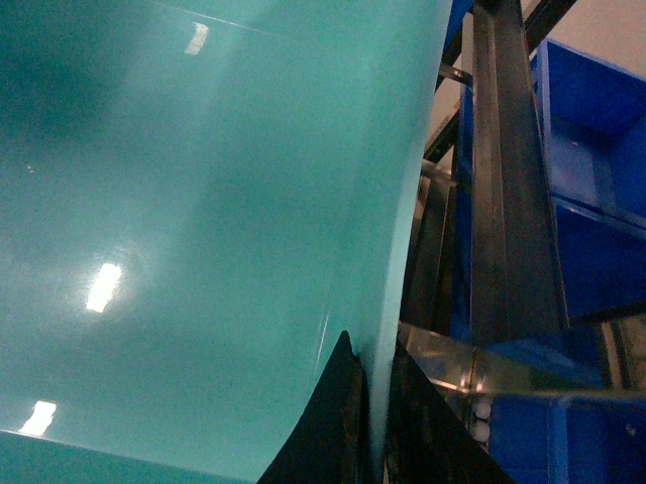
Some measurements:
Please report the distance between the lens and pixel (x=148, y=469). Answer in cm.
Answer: Its depth is about 14.9 cm.
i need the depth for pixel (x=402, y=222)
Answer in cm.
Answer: Its depth is about 8.9 cm.
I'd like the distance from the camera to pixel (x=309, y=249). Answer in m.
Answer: Roughly 0.182 m.
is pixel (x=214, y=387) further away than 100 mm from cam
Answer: Yes
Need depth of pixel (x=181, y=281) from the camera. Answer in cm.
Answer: Pixel (x=181, y=281) sits about 17.2 cm away.
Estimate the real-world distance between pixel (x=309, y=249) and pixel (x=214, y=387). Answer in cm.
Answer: It's about 7.0 cm.
